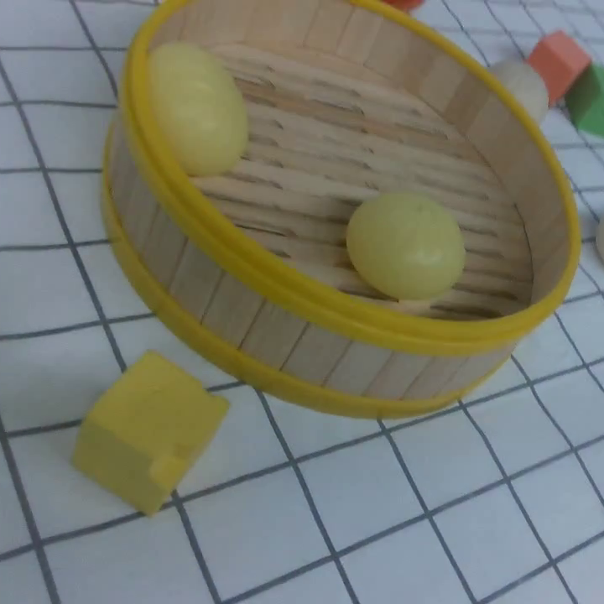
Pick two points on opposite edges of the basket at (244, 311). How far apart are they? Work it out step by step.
Physical size ≈ 22.4 cm
Edge pixels: (103, 209), (576, 209)
Apparent size = 576 − 103 = 473 px
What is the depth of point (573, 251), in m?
0.37
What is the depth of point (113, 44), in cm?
38.5
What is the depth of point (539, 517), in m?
0.35
